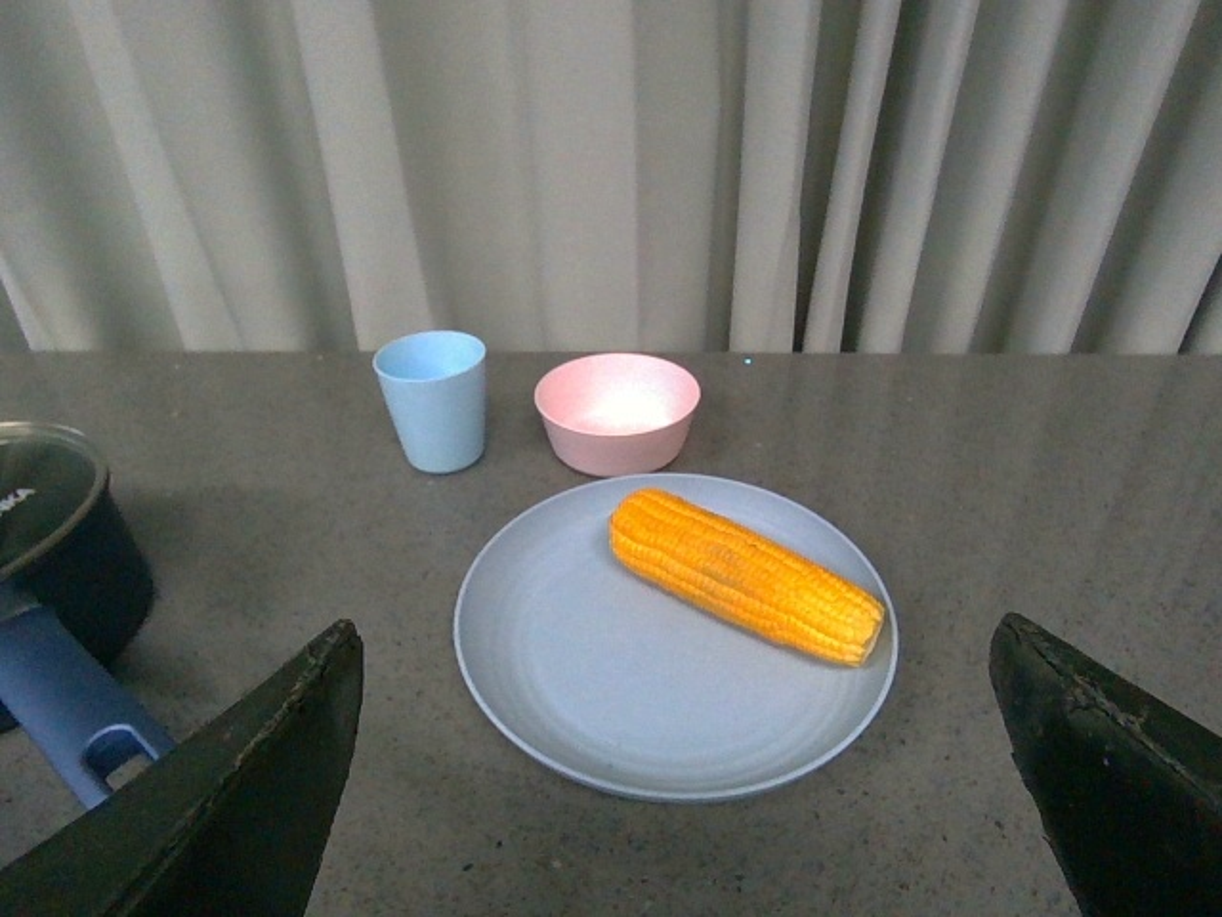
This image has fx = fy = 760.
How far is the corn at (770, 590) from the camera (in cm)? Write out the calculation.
True size ~ 15.4 cm
Edges: (613, 512), (873, 642)
Size in the image = sqrt((873 - 613)**2 + (642 - 512)**2) = 291 px
Depth = focal length * true size / size in the image = 760 * 15.4 / 291 = 40.2 cm
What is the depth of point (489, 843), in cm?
31.7
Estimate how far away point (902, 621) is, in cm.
42.2
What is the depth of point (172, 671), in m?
0.398
